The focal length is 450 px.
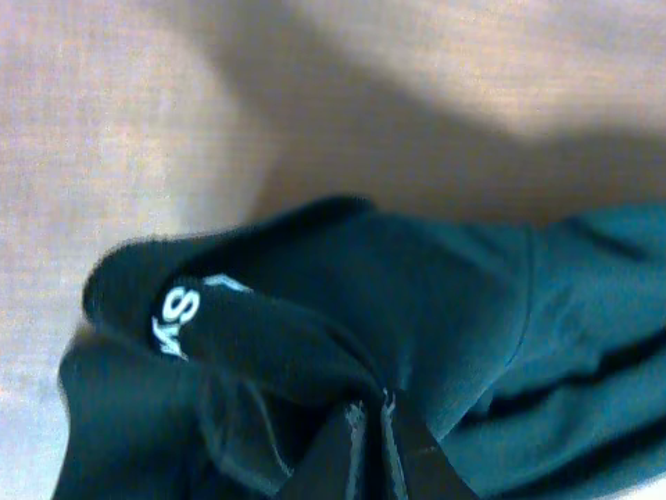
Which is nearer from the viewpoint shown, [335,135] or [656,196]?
[335,135]

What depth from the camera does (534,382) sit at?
0.995 feet

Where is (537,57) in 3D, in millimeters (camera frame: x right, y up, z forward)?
(134, 126, 284)

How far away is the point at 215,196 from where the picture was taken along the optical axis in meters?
0.263

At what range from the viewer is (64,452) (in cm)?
26.7

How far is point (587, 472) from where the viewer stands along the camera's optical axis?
30.9 cm

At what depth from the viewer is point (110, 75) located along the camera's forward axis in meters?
0.248

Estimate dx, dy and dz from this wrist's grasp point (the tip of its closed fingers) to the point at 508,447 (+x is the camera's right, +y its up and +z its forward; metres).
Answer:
(0.112, -0.101, 0.201)

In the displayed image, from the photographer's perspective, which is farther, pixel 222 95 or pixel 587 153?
pixel 587 153

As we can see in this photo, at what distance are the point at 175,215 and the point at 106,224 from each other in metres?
0.036

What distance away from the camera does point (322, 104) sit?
0.874 feet

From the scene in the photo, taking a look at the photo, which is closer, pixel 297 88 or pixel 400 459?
pixel 400 459

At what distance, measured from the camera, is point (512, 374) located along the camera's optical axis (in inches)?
11.71

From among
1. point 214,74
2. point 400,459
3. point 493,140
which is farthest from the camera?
point 493,140

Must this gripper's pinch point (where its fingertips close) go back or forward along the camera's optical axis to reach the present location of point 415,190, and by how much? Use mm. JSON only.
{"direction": "forward", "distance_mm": 187}

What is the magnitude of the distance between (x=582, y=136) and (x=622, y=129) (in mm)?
34

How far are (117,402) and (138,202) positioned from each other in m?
0.113

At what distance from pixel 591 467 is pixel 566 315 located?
0.396 ft

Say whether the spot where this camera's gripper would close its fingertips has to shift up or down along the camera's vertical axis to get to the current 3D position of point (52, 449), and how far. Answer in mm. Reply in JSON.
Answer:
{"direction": "down", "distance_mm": 78}

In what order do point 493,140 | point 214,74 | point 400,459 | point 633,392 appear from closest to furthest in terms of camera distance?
point 400,459
point 214,74
point 493,140
point 633,392

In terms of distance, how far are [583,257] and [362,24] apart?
0.663 ft

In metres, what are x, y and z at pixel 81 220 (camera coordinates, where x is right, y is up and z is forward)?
(-0.135, 0.016, 0.254)

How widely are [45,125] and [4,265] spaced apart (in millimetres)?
77

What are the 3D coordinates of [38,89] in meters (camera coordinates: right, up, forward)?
(-0.150, 0.082, 0.244)

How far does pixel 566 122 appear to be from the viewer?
0.959 ft

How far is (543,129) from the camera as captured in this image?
29.0cm

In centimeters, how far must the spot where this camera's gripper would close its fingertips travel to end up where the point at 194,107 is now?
21.3
